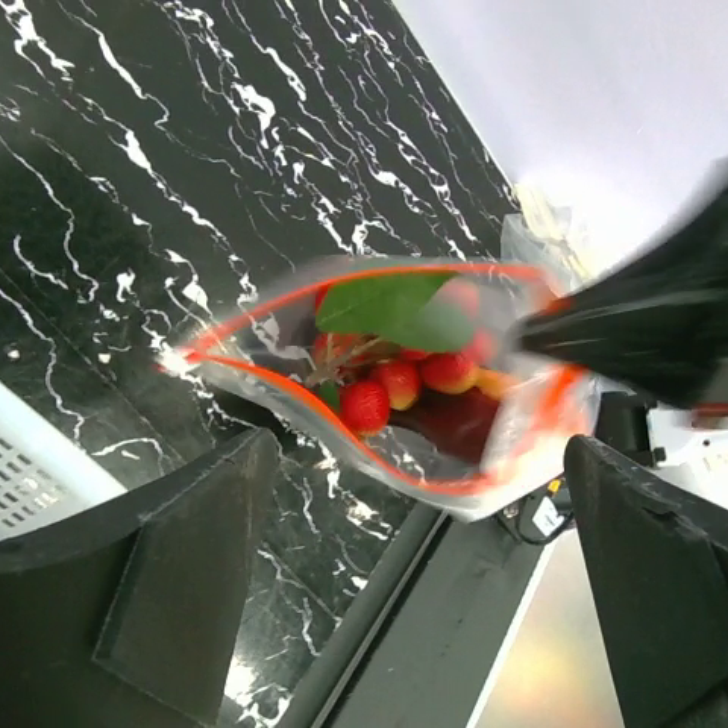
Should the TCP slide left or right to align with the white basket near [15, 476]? Left
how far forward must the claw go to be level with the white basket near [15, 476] 5.8 centimeters
